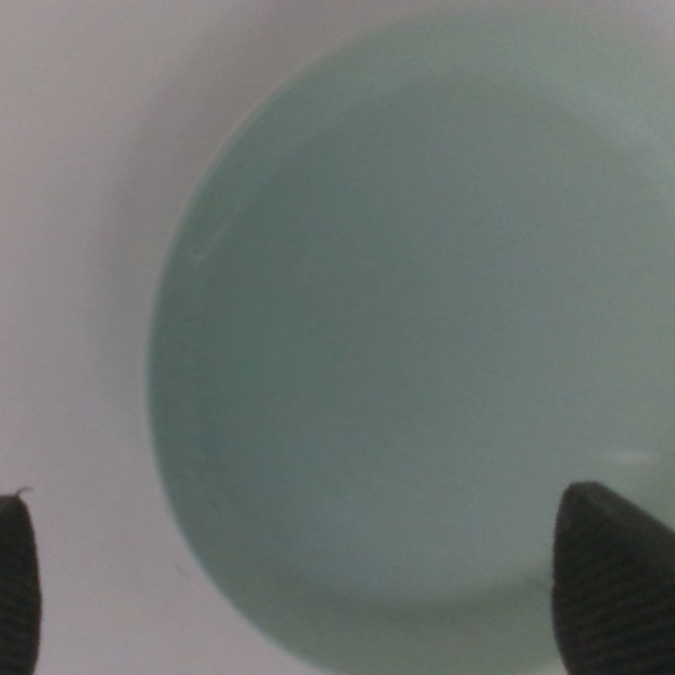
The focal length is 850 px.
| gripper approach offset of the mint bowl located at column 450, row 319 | 12.8 cm |
